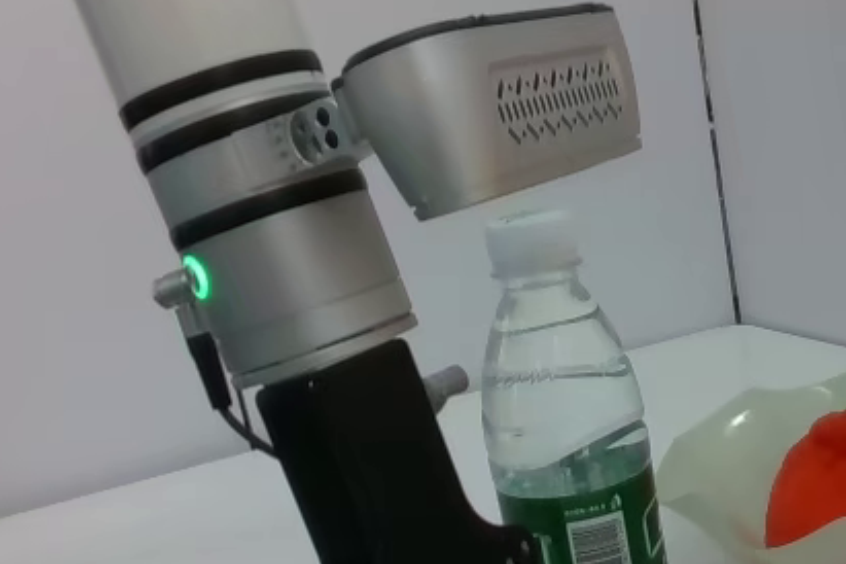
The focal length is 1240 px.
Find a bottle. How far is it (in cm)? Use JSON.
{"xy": [565, 429], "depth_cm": 43.7}
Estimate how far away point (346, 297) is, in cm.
32.6
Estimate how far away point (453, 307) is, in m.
0.951
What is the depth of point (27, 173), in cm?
81.9
